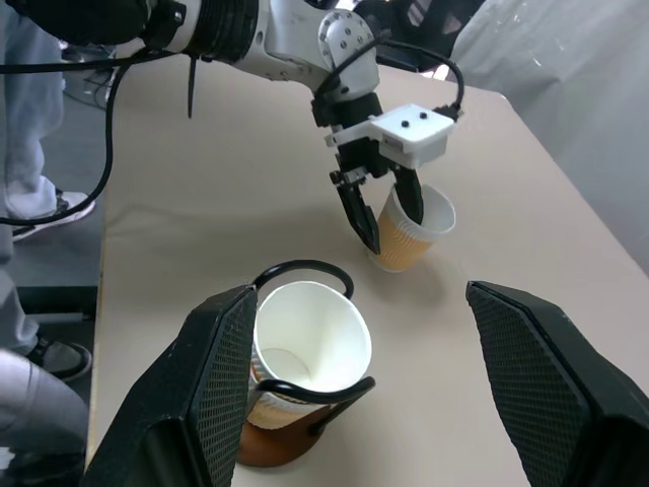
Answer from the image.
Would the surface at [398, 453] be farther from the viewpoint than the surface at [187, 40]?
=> yes
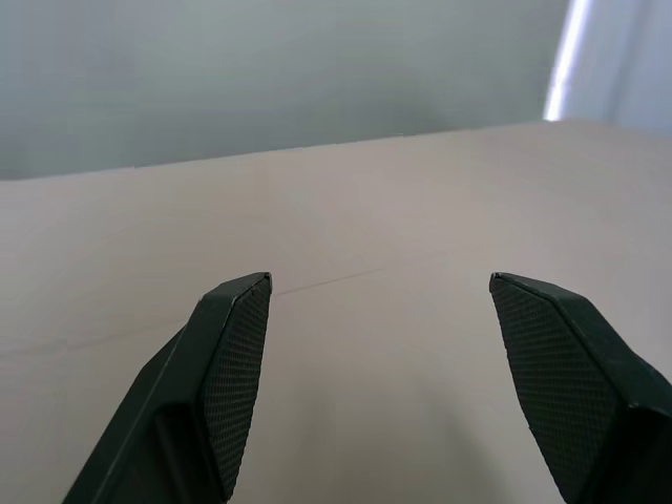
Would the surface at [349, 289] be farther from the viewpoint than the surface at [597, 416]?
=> yes
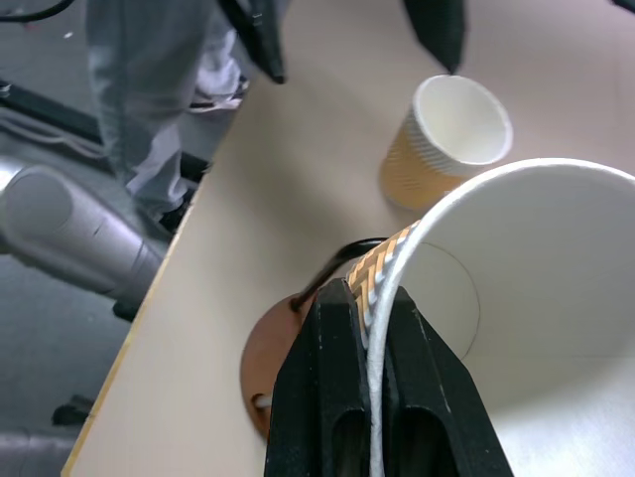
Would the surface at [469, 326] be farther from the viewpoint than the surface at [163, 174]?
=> no
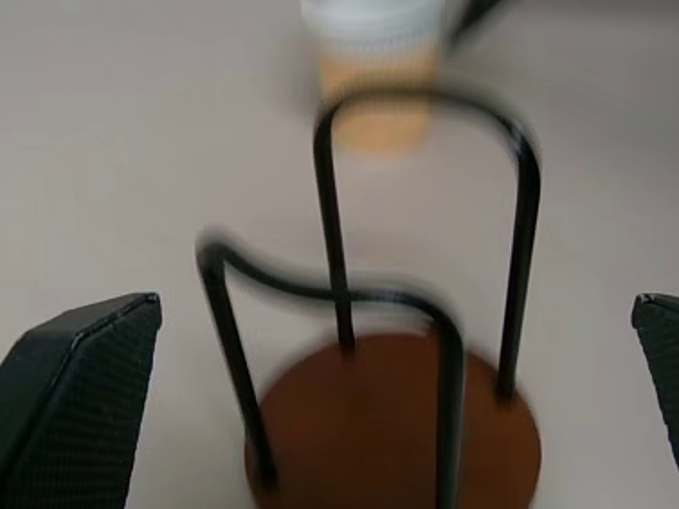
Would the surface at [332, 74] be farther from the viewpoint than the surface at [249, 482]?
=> yes
